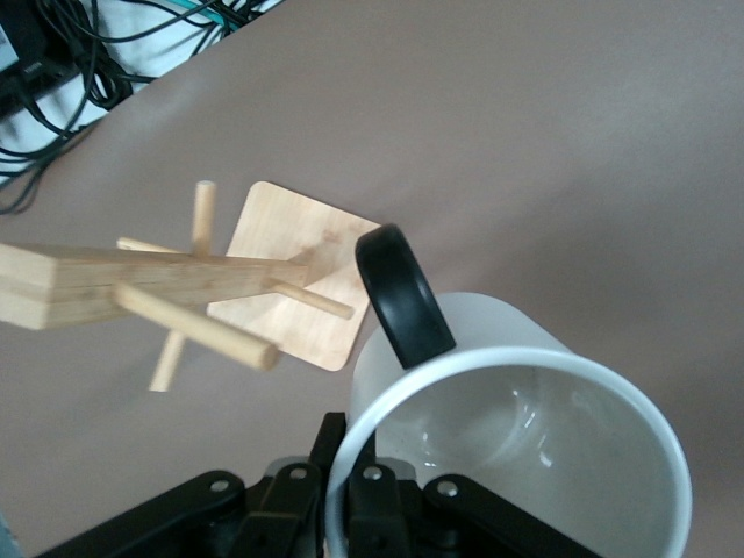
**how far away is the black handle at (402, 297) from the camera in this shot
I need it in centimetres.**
11.5 cm

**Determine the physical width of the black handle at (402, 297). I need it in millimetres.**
15 mm

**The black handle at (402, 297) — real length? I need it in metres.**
0.037 m

